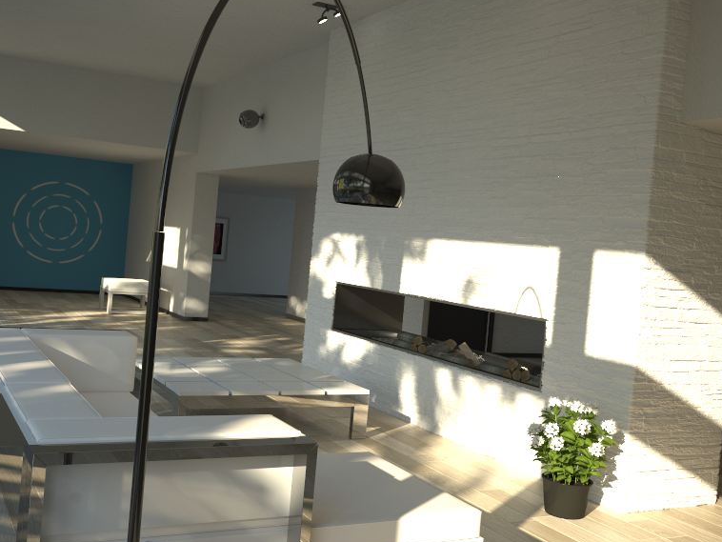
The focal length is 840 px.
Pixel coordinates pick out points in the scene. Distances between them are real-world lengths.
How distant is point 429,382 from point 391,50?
254 cm

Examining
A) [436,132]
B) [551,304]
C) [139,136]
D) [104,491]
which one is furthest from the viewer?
[139,136]

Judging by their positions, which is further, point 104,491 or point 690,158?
point 690,158

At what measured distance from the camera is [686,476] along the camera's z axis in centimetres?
444

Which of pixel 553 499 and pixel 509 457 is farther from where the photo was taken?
pixel 509 457

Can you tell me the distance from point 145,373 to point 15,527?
0.69m

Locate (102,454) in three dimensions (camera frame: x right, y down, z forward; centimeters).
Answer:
(-65, 46, 212)

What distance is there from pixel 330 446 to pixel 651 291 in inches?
80.1

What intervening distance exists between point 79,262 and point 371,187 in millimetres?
11472

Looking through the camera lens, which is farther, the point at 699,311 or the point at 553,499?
the point at 699,311

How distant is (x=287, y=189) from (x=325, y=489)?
1043 cm

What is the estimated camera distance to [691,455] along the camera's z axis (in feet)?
14.6

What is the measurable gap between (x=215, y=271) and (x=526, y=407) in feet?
38.3

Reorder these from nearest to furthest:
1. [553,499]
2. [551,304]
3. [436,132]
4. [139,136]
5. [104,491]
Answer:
[104,491]
[553,499]
[551,304]
[436,132]
[139,136]

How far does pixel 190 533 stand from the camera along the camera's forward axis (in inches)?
93.0

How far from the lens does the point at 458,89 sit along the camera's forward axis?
564cm

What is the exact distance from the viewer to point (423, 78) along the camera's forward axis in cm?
602

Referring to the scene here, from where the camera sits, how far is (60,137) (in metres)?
10.3

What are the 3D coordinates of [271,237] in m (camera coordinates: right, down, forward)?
(-1.74, -0.65, 16.44)

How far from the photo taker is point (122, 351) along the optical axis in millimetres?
4190

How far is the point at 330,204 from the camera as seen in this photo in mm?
7164

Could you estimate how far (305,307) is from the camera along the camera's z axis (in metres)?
12.3

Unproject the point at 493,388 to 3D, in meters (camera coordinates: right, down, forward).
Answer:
(0.80, 0.70, 5.13)
